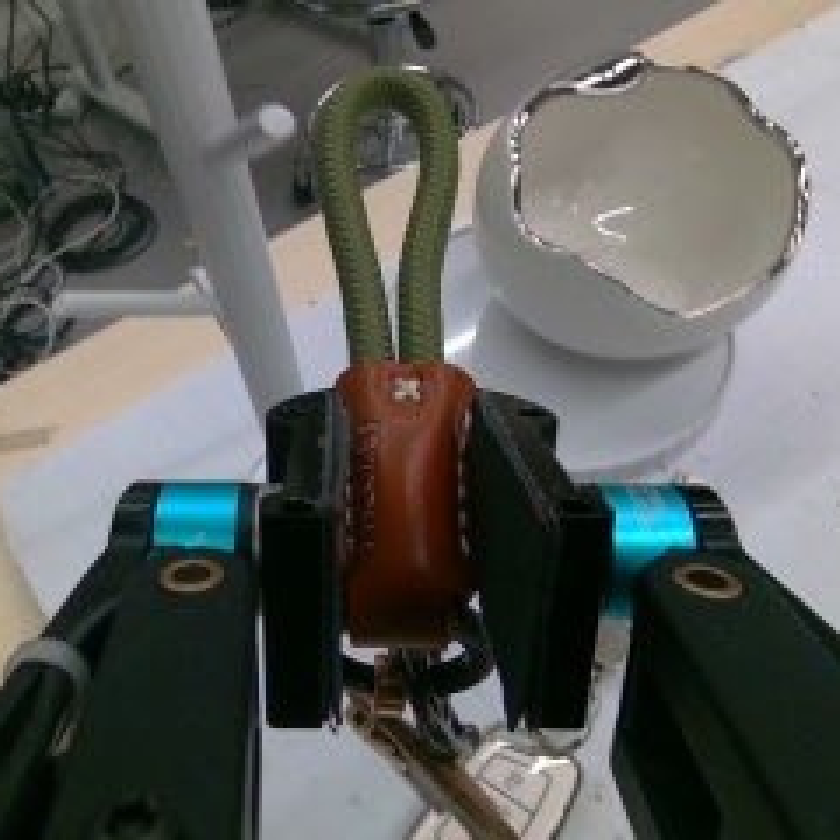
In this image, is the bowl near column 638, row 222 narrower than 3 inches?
no

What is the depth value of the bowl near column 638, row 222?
~14.4 inches

